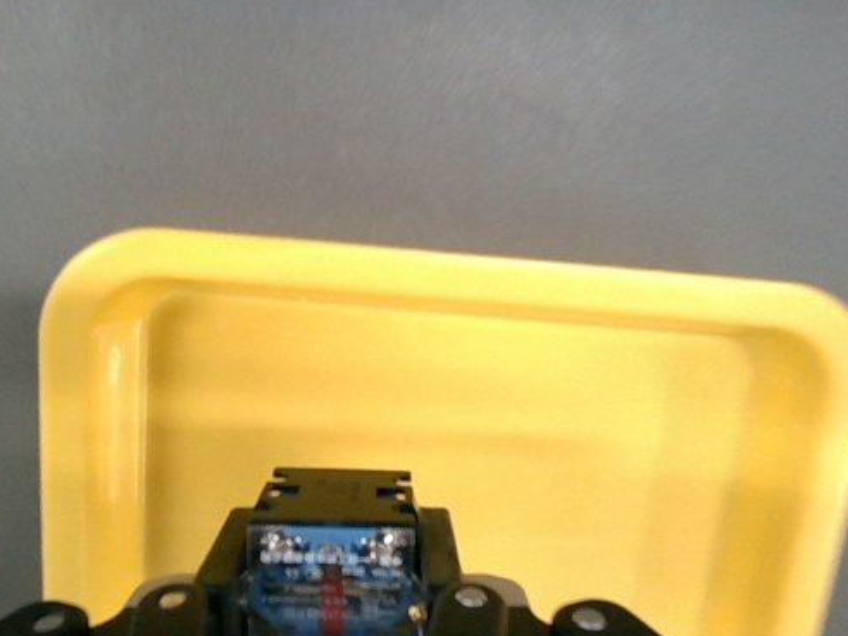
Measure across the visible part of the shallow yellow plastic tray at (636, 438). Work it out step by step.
Physical span: about 26.7 cm
Opposite edges: (41, 389), (847, 514)
Span in pixels = sqrt((847 - 41)^2 + (514 - 389)^2) = 816 px
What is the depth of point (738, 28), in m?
0.220
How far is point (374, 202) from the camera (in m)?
0.229
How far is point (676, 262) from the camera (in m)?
0.235
